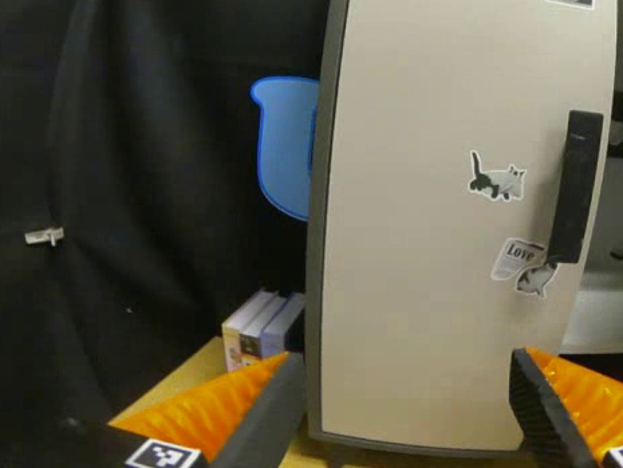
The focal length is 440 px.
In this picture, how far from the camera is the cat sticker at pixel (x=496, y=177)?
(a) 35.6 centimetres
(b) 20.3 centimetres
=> a
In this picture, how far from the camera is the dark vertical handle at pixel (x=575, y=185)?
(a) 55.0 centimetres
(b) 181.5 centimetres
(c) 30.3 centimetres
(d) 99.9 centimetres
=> c
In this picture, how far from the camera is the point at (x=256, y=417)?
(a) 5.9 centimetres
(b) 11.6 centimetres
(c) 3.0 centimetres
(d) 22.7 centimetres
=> b
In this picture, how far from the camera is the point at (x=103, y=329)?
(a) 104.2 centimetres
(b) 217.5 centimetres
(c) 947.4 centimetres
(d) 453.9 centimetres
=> a
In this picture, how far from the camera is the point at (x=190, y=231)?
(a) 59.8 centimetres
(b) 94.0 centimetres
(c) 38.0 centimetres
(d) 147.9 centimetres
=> b
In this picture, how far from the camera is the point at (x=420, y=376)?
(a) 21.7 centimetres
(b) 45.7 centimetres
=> b
